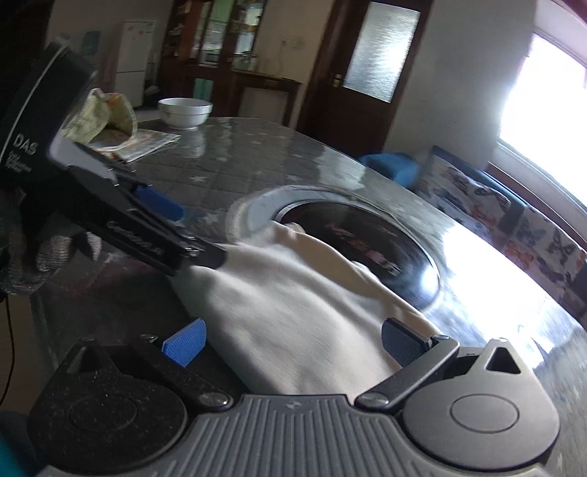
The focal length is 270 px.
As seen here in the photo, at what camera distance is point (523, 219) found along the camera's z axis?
1.280 metres

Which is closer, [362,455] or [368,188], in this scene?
[362,455]

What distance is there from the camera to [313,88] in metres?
2.183

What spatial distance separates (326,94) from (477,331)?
2.628m

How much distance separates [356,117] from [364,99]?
193mm

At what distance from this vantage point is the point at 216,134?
1.832 feet

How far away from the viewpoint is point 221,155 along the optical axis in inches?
18.10

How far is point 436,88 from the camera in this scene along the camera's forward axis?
151.1 cm

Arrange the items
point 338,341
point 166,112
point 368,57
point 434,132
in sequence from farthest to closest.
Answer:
point 368,57 > point 434,132 > point 166,112 > point 338,341

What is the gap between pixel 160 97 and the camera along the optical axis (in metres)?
3.527

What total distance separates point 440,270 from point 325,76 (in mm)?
2501

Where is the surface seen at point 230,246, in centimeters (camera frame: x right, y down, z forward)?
(-5.6, -0.7, 22.9)

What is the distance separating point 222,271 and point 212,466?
0.575ft

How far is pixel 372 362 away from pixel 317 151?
569mm

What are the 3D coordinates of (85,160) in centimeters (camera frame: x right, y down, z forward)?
(-15.0, -6.7, 14.2)

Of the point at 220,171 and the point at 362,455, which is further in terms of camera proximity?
the point at 220,171

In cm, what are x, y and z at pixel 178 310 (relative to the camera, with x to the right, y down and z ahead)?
(-8.9, 4.2, 19.2)

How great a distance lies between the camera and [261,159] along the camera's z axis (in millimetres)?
489

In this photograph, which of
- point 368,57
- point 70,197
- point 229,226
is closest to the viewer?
point 70,197

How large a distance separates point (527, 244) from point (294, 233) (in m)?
1.784

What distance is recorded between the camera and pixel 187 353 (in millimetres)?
102

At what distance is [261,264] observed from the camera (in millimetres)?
219

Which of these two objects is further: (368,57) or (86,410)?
(368,57)
